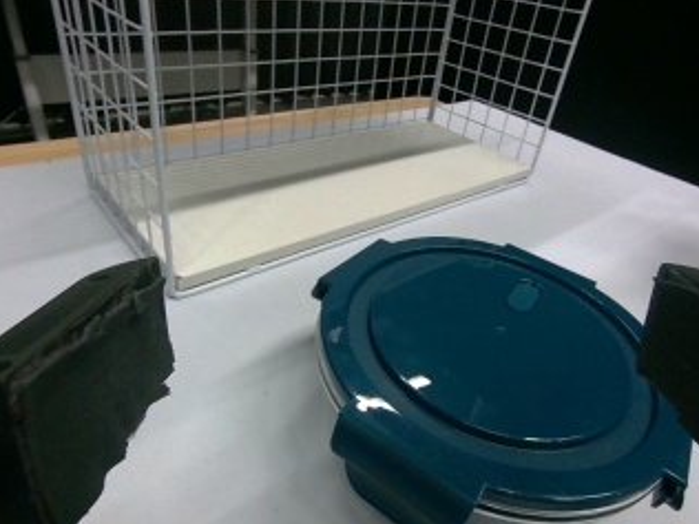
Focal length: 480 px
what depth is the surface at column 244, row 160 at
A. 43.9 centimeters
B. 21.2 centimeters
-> A. 43.9 centimeters
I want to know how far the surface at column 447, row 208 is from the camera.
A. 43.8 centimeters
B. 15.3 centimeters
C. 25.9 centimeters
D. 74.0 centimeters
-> A. 43.8 centimeters
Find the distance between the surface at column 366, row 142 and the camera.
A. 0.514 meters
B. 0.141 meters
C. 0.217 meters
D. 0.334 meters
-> A. 0.514 meters
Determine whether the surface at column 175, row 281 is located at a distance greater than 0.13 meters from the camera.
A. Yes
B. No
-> A. Yes
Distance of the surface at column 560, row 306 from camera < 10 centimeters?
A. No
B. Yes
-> A. No
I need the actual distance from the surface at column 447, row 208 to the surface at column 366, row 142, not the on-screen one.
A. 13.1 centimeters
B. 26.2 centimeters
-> A. 13.1 centimeters
